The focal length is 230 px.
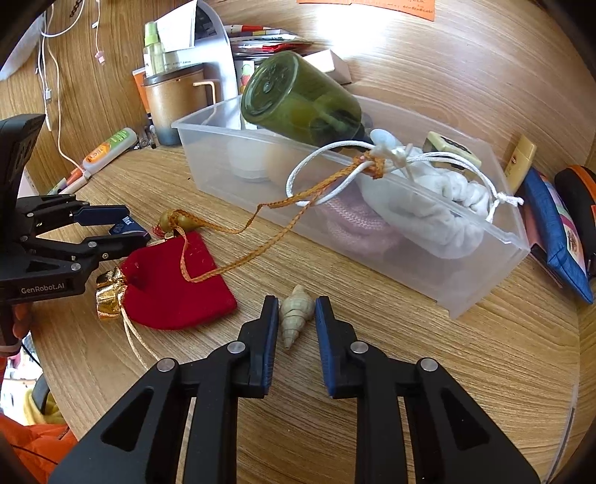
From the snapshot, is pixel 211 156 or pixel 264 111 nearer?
pixel 264 111

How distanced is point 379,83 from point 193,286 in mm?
354

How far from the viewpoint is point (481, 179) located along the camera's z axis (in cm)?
8.4

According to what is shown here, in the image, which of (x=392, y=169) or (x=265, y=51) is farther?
(x=265, y=51)

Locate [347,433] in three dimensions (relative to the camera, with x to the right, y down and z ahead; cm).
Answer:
(2.7, 9.5, 8.8)

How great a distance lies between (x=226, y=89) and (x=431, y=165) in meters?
0.294

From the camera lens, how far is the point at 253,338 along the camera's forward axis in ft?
0.272

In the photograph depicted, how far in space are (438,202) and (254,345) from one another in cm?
9.8

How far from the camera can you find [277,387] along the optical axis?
0.105 metres

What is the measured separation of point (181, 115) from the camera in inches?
9.68

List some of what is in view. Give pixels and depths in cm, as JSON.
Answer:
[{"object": "green bottle", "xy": [298, 101], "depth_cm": 8.2}, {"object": "white drawstring bag", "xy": [428, 209], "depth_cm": 9.3}, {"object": "spiral shell", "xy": [295, 317], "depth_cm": 12.0}]

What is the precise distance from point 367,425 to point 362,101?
262 mm

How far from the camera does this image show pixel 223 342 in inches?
4.72

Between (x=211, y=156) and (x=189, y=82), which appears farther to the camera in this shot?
(x=189, y=82)

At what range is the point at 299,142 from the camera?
4.36 inches

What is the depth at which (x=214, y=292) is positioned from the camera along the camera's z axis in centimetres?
13.3

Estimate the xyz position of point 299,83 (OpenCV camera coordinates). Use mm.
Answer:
(2, -66, 76)

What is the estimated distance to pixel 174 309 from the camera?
11.6cm
